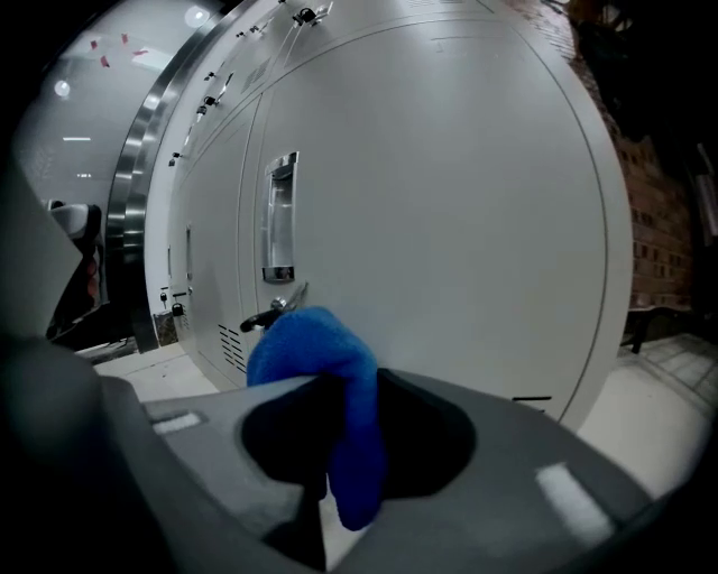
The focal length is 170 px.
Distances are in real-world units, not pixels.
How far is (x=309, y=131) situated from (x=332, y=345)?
0.533ft

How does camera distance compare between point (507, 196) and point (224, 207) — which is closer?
point (507, 196)

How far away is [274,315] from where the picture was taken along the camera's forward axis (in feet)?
0.425

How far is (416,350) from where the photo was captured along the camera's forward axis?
0.315 feet

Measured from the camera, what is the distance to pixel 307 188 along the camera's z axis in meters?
0.113

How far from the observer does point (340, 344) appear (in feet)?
0.296

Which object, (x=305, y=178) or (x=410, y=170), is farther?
(x=305, y=178)

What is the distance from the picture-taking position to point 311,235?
116mm

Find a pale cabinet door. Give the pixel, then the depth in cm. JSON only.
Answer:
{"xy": [449, 202], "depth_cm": 7.8}

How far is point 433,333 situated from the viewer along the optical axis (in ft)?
0.298

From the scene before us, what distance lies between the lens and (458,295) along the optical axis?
83 mm

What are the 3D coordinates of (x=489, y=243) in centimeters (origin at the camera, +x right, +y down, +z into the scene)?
(6.6, -2.1, 7.3)

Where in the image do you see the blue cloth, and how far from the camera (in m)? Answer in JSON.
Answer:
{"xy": [320, 359], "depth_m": 0.087}

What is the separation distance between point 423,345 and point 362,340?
1.53 inches

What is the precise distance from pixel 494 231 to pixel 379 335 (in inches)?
3.47

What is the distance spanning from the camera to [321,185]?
10.8 centimetres

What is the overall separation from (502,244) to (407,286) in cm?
5.5

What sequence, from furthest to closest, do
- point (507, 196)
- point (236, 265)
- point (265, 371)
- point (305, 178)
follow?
point (236, 265), point (305, 178), point (265, 371), point (507, 196)

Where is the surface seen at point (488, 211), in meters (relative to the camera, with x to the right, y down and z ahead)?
(0.066, -0.038, 0.071)
